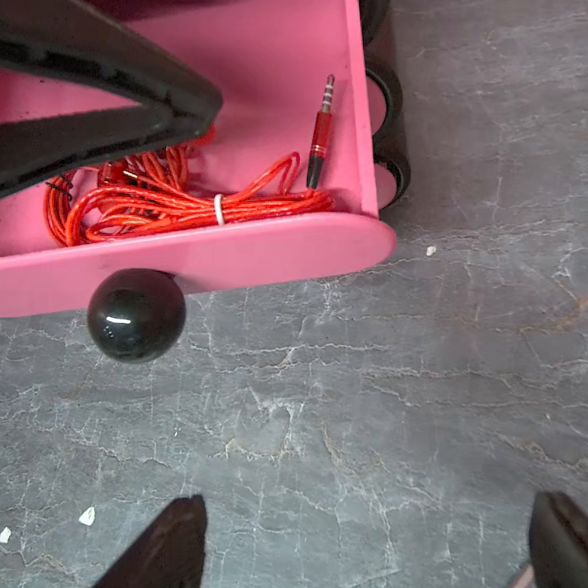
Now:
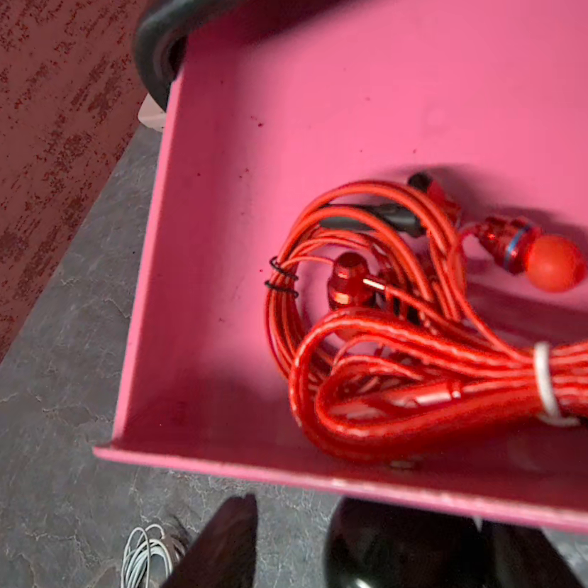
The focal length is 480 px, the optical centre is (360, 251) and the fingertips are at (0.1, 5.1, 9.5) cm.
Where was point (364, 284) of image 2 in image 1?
[128, 179]
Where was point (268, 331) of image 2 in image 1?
[52, 219]
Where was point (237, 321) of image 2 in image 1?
[12, 221]
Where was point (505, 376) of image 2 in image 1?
[198, 211]
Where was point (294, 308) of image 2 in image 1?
[67, 198]
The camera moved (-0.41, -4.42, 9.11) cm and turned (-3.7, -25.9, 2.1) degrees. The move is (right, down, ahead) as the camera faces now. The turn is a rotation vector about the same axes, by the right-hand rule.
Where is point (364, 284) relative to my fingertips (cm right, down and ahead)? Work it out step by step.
In image 1: (128, 179)
Lens distortion: small, but non-square pixels can throw off triangulation
Estimated depth ≈ 11.2 cm
Right of the camera = (x − centre x) × depth ÷ focal length = (364 − 360) × 11.2 ÷ 480 = 0.1 cm
Down from the camera = (y − centre y) × depth ÷ focal length = (284 − 251) × 11.2 ÷ 480 = 0.8 cm
From the fingertips = (right, down, depth) − fingertips = (0.1, 0.8, 11.2) − (0.1, 5.1, 9.5) = (0.0, -4.3, 1.7) cm
Is that point where the fingertips would close? no
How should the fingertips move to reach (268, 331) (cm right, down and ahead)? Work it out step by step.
In image 1: (52, 219)
Lens distortion: small
With the camera's turn undone = (52, 219) rotated by (3.7, 25.9, -2.1) degrees = (301, 201)
Disparity in y = 201 − 331 = -130 px
Pixels from centre = 201 − 251 = -50 px
Depth = (focal length × move down − pixels from centre × move ahead) ÷ disparity = (480 × (-4.42) − (-50) × 9.11) ÷ (-130) = (-2121.6 − (-455.5)) ÷ (-130) = -1666.1 ÷ (-130) = 12.8 cm
Right of the camera = (x − centre x) × depth ÷ focal length = (268 − 360) × 12.8 ÷ 480 = -2.5 cm
Down from the camera = (y − centre y) × depth ÷ focal length = (331 − 251) × 12.8 ÷ 480 = 2.1 cm
From the fingertips = (right, down, depth) − fingertips = (-2.5, 2.1, 12.8) − (0.1, 5.1, 9.5) = (-2.6, -3.0, 3.3) cm
Is that point where the fingertips would close? no
